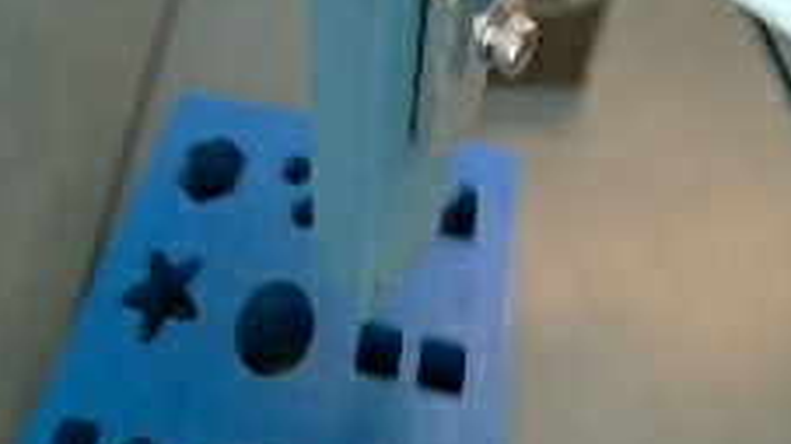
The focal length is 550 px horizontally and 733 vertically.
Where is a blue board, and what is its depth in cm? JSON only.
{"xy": [218, 442], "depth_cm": 26.2}
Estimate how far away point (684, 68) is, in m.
0.452
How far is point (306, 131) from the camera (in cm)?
36.0
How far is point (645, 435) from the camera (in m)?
0.307
